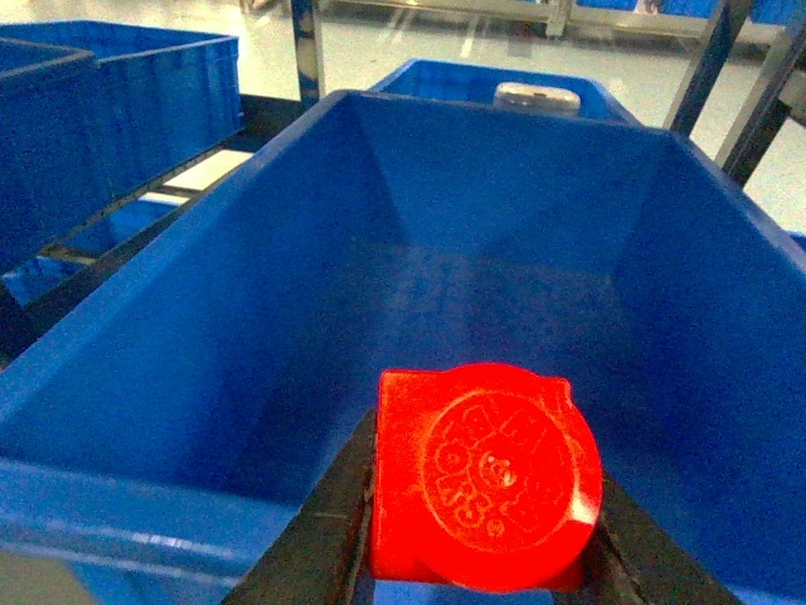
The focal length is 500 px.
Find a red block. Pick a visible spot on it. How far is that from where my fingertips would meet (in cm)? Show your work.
Where the fingertips would meet: pixel (459, 426), depth ≈ 10.1 cm
Red block: pixel (485, 473), depth ≈ 7.1 cm
Forward = object depth − fingertip depth = 7.1 − 10.1 = -3.0 cm
Right of the fingertips ≈ 0.1 cm
Down from the fingertips ≈ 0.0 cm
Total distance = √(forward² + right² + down²) = √((-3.0)² + 0.1² + 0.0²) = 3.0 cm
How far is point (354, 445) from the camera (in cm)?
7.8
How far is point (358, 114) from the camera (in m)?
0.525
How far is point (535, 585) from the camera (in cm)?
6.9
